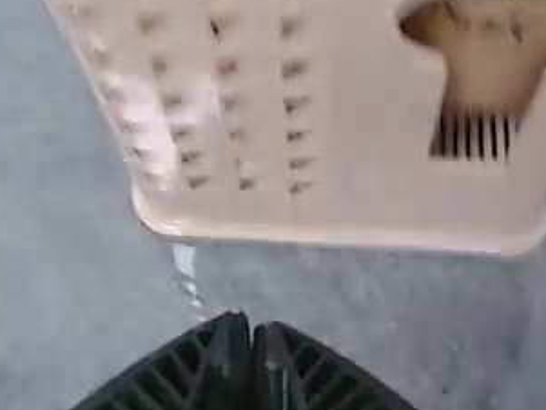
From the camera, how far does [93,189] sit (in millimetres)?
288

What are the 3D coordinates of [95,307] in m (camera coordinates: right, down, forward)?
(-0.057, 0.033, 0.268)

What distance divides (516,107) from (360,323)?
0.290 feet

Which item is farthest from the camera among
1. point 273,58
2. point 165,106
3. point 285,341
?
point 165,106

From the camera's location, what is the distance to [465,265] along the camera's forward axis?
269mm

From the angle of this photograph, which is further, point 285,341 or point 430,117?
point 430,117

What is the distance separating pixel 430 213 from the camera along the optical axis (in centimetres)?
26.5

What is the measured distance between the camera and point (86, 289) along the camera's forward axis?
0.27m

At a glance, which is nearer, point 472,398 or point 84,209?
point 472,398

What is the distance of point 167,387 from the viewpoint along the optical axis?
4.31 inches

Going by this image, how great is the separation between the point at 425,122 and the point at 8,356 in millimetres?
149

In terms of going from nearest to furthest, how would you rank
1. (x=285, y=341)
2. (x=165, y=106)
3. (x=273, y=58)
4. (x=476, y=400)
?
(x=285, y=341)
(x=273, y=58)
(x=165, y=106)
(x=476, y=400)

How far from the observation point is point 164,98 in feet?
0.70

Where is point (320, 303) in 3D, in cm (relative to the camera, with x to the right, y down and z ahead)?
(1.5, 3.2, 26.5)

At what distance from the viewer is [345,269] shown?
27.0cm

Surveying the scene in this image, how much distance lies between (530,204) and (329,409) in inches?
6.66

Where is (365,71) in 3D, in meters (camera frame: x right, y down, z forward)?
(0.022, -0.032, 0.193)

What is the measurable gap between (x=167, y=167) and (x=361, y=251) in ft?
0.23

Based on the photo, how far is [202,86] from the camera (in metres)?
0.21

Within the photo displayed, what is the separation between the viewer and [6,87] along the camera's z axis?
310 mm

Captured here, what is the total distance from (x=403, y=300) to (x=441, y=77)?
94mm

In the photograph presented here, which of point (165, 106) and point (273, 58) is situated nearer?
point (273, 58)

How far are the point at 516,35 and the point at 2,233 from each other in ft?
0.60
